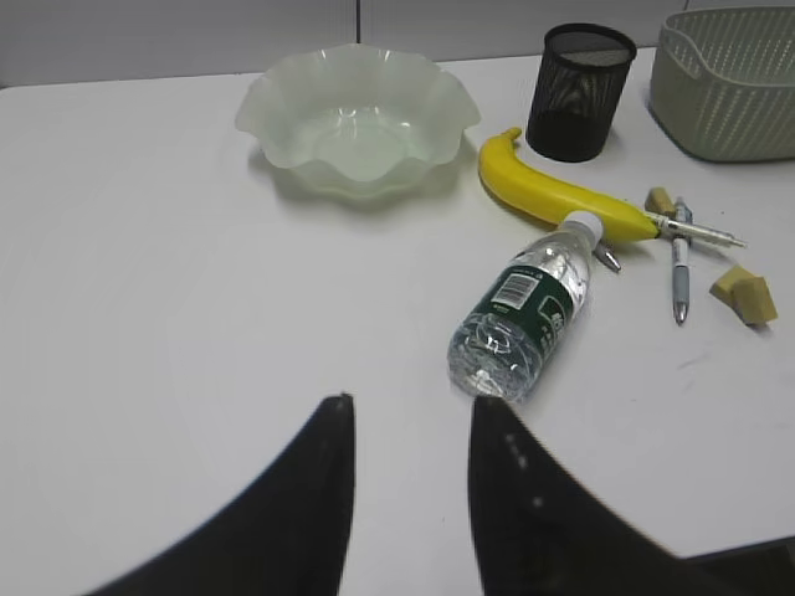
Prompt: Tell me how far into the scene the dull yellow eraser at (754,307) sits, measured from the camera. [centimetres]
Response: 44.4 centimetres

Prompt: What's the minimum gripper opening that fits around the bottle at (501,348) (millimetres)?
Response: 53 millimetres

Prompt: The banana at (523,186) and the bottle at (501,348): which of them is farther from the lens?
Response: the banana

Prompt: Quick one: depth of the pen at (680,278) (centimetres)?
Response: 47.1 centimetres

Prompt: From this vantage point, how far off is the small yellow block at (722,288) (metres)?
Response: 0.466 metres

